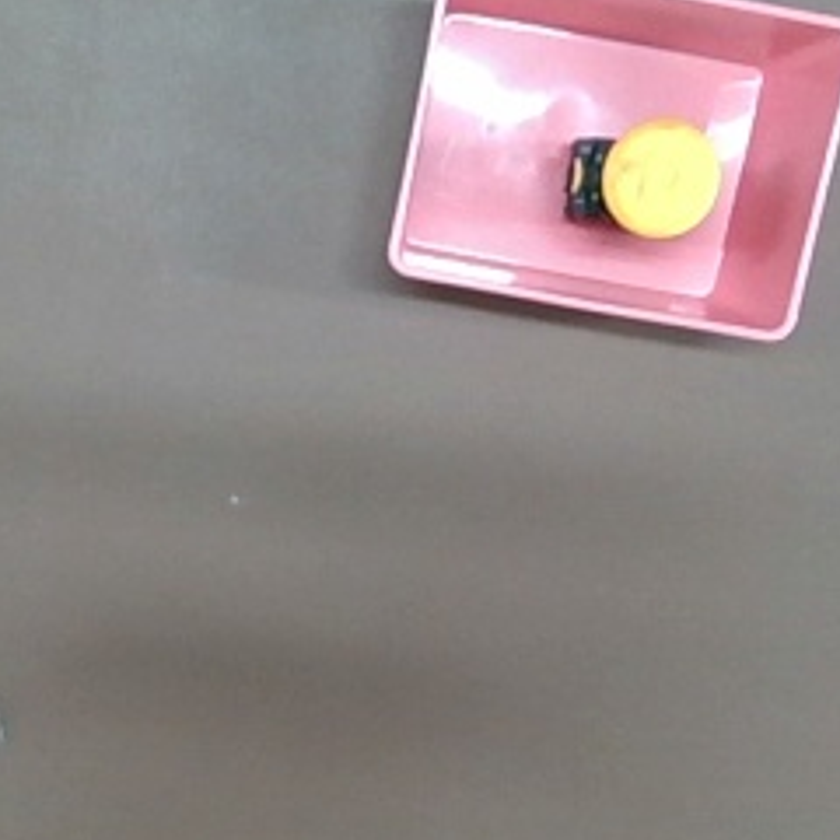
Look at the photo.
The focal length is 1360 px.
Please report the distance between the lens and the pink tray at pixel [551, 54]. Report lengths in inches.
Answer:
About 20.3 in from the camera.
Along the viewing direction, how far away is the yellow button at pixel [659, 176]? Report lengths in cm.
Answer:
Maybe 44.7 cm.
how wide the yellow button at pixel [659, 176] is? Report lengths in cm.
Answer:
About 4.0 cm.
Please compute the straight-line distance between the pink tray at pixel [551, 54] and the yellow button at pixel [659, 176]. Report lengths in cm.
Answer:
9.6 cm or so.
